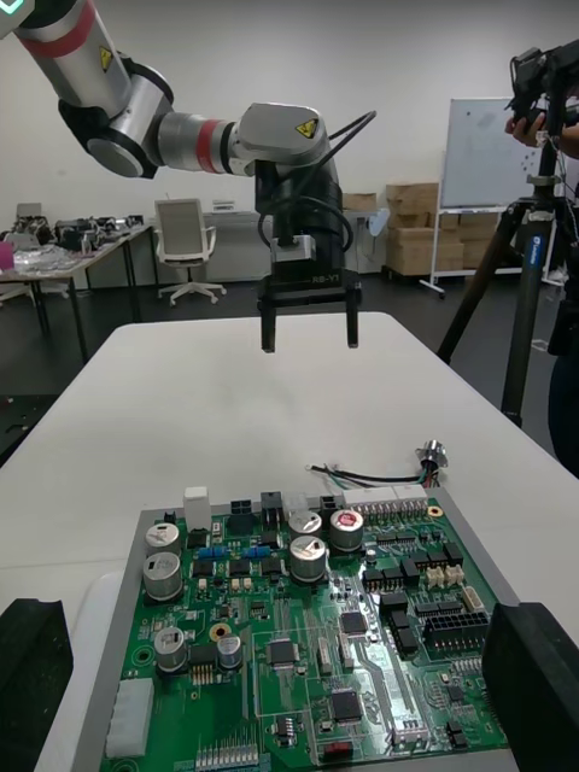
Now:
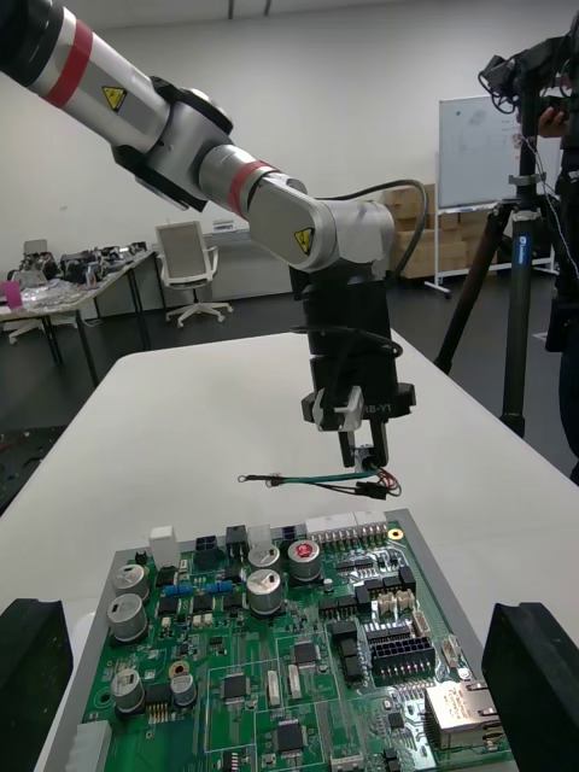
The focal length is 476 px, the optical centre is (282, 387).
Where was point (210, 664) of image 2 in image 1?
[253, 628]
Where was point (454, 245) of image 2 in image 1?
[452, 246]
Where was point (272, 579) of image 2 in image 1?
[316, 546]
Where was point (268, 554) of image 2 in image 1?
[310, 521]
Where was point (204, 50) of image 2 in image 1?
[218, 22]
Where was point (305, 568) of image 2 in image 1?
[347, 538]
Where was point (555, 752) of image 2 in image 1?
on the gripper
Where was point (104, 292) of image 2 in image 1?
[98, 262]
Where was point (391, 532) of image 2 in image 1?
[430, 509]
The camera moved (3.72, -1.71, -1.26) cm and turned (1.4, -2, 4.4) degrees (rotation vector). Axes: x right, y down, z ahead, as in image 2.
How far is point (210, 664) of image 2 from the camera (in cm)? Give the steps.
Match in image 1: (253, 628)
Lens distortion: small
Corrected for the turn = (253, 628) rotated by (-1.4, 2, -4.4) degrees = (289, 643)
Disparity in x = 289 − 210 = 79 px
Pixels from centre = 289 − 282 = 7 px
Depth = (focal length × move right − pixels from centre × move ahead) / disparity = (476 × 3.72 − 7 × (-1.26)) / 79 = (1770.72 − (-8.82)) / 79 = 1779.54 / 79 = 22.5 cm
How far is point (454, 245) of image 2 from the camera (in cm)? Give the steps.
Match in image 1: (452, 246)
Lens distortion: small
Corrected for the turn = (452, 246) rotated by (-1.4, 2, -4.4) degrees = (459, 244)
Disparity in x = 459 − 454 = 5 px, too small to triangulate
Depth ≈ 462.0 cm
